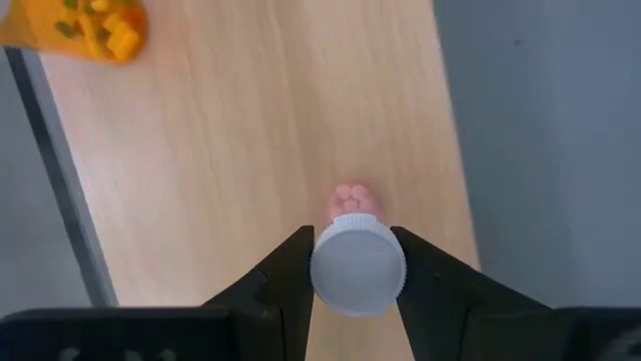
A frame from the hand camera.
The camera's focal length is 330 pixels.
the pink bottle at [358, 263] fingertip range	0.026 meters.
